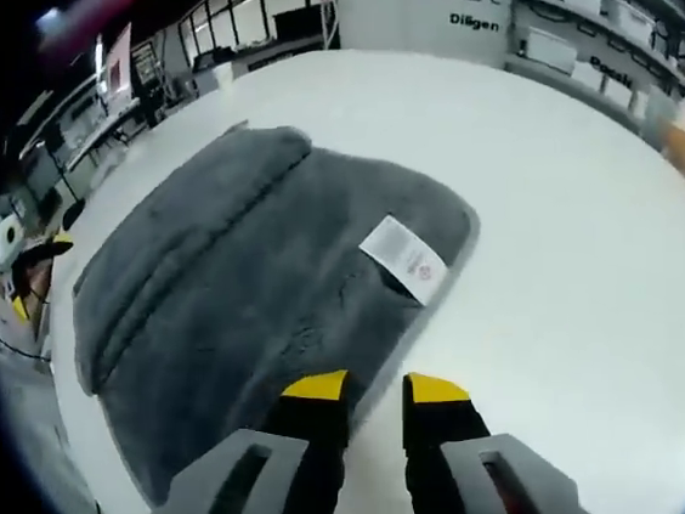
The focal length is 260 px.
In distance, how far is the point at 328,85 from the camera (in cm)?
44.0

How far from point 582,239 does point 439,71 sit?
54.6 centimetres

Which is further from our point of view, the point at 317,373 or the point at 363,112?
the point at 363,112

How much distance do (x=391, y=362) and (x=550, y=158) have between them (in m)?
0.31

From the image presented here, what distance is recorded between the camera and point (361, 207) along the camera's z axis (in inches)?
7.46

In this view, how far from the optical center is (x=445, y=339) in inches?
5.27

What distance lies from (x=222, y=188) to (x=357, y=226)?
14.1 centimetres

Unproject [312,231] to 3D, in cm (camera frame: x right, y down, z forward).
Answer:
(-2.1, -1.8, 18.2)

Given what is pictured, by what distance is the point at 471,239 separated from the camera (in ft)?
0.56

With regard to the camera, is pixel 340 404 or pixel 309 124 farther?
pixel 309 124

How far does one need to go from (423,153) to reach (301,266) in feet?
0.58

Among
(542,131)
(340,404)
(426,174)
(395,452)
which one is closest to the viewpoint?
(340,404)

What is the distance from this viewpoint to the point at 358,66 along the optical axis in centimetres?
54.4

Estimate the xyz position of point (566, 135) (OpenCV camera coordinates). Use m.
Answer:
(0.359, -0.203, 0.264)

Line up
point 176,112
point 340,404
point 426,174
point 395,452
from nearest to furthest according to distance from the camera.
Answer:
1. point 340,404
2. point 395,452
3. point 426,174
4. point 176,112

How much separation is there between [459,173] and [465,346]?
16.6 centimetres

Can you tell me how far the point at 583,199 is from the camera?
0.18 m

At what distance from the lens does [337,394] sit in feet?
0.28

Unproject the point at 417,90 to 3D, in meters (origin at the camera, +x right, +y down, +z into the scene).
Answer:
(0.126, -0.299, 0.376)

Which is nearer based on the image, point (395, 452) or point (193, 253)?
point (395, 452)

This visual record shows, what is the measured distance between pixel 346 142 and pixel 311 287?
192 mm

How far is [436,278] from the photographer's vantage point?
14.7 cm

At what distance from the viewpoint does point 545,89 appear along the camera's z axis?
434 mm
